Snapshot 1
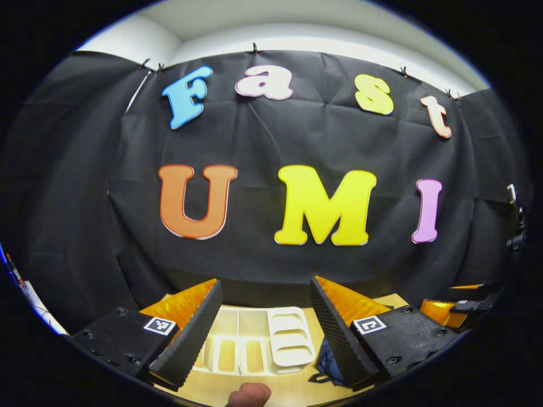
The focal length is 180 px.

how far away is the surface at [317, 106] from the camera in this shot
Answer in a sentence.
The camera is separated from the surface at [317, 106] by 55.8 centimeters.
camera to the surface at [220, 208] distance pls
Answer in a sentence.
The camera is separated from the surface at [220, 208] by 55.6 centimeters.
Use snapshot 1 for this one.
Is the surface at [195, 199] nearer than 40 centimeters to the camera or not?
no
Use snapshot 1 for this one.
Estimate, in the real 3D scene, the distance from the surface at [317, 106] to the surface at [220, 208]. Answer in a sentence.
The direct distance between the surface at [317, 106] and the surface at [220, 208] works out to 53.9 centimeters.
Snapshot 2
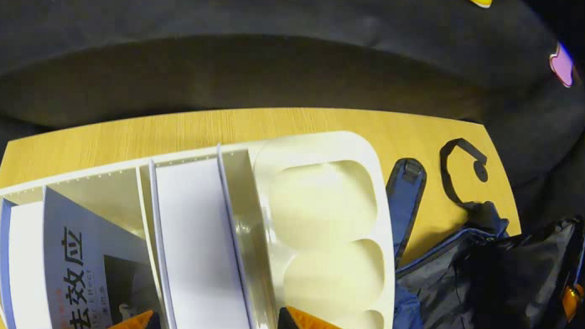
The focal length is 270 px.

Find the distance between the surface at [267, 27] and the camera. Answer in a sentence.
The picture puts the surface at [267, 27] at a depth of 26.1 centimeters.
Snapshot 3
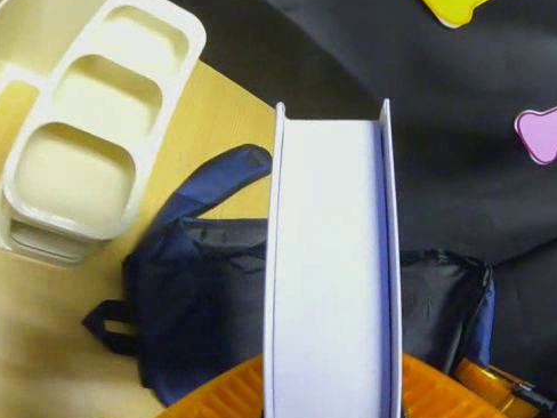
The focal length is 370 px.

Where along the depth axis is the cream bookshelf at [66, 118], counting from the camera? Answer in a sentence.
From the viewpoint of this photo, the cream bookshelf at [66, 118] is 20.9 centimeters away.
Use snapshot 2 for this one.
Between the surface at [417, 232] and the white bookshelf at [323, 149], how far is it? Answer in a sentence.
In the real scene, the white bookshelf at [323, 149] and the surface at [417, 232] are separated by 26.8 centimeters, point to point.
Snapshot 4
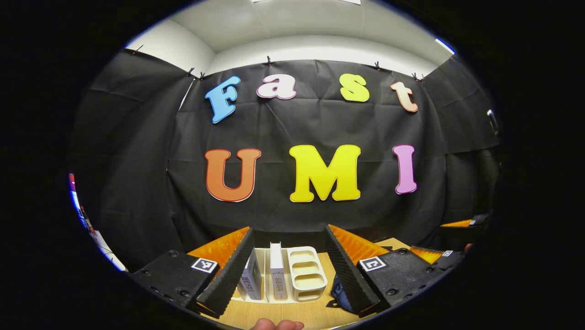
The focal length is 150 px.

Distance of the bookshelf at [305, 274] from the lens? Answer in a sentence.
The distance from the camera to the bookshelf at [305, 274] is 29.1 centimeters.
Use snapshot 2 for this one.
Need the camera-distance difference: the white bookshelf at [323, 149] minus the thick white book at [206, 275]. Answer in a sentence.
The white bookshelf at [323, 149] is farther from the camera than the thick white book at [206, 275] by 8.7 centimeters.
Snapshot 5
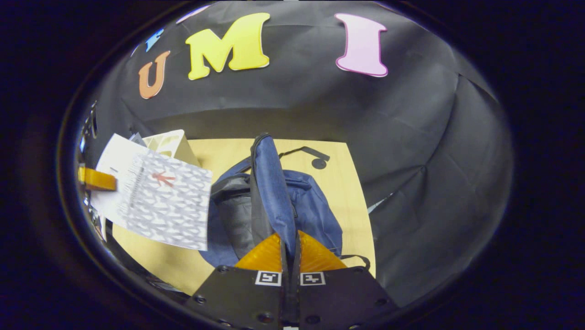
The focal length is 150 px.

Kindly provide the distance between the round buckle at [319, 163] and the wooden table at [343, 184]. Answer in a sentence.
The segment joining the round buckle at [319, 163] and the wooden table at [343, 184] has a length of 13.0 centimeters.
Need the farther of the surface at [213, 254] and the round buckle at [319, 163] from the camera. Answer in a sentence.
Ranking the surface at [213, 254] and the round buckle at [319, 163] by depth, the farther comes out as the round buckle at [319, 163].
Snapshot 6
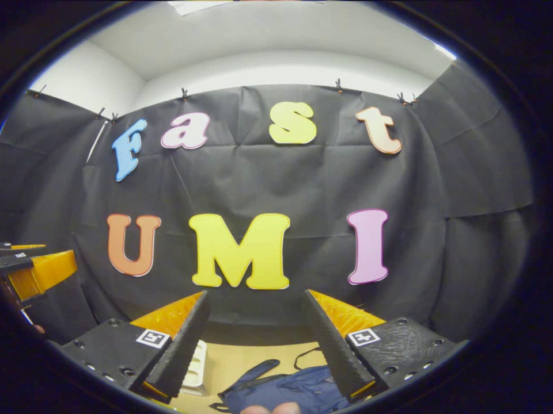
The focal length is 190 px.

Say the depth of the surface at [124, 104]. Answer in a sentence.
Relative to the camera, the surface at [124, 104] sits at a depth of 76.7 centimeters.
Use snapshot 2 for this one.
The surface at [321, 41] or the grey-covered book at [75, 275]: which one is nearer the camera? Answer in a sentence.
Of the two, the surface at [321, 41] and the grey-covered book at [75, 275], the one nearest the camera is the grey-covered book at [75, 275].
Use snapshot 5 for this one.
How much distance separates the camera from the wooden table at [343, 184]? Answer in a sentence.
Looking through the camera, the wooden table at [343, 184] is about 52.8 centimeters away.
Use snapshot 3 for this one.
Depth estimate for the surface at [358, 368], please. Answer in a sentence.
In camera coordinates, the surface at [358, 368] has a depth of 9.4 centimeters.
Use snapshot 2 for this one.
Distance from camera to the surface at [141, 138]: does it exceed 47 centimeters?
no
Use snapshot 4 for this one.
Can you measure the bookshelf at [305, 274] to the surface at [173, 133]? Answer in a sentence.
The vector from the bookshelf at [305, 274] to the surface at [173, 133] has a length of 93.7 centimeters.
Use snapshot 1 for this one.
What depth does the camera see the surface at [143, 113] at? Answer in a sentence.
The camera sees the surface at [143, 113] at a depth of 51.7 centimeters.
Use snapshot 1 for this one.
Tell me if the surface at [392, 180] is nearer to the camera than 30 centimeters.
no
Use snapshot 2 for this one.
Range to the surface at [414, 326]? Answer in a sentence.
The picture puts the surface at [414, 326] at a depth of 27.2 centimeters.
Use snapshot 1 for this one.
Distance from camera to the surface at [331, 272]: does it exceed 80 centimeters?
no
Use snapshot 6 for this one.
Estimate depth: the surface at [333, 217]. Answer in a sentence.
The depth at the surface at [333, 217] is 62.8 centimeters.
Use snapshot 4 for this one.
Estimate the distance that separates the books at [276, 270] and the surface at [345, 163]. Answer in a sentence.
Taking depth into account, the books at [276, 270] and the surface at [345, 163] are 55.4 centimeters apart.
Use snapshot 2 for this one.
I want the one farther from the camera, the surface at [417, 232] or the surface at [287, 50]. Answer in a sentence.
Ranking the surface at [417, 232] and the surface at [287, 50] by depth, the farther comes out as the surface at [417, 232].
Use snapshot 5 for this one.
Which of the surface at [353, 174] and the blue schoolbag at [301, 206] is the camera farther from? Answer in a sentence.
Between the surface at [353, 174] and the blue schoolbag at [301, 206], the object deeper in the scene is the surface at [353, 174].
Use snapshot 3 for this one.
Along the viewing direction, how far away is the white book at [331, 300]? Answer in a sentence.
The white book at [331, 300] sits 10.4 centimeters from the camera.
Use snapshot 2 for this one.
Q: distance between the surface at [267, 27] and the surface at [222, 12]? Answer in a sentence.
The direct distance between the surface at [267, 27] and the surface at [222, 12] works out to 5.2 centimeters.
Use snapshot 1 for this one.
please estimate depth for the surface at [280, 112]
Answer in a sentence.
The estimated depth of the surface at [280, 112] from the camera is 55.5 centimeters.
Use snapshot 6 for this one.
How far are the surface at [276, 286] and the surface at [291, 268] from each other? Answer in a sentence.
The straight-line distance between the surface at [276, 286] and the surface at [291, 268] is 8.9 centimeters.
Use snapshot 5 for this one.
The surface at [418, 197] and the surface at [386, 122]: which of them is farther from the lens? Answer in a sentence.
Of the pair the surface at [418, 197] and the surface at [386, 122], the one farther out is the surface at [418, 197].
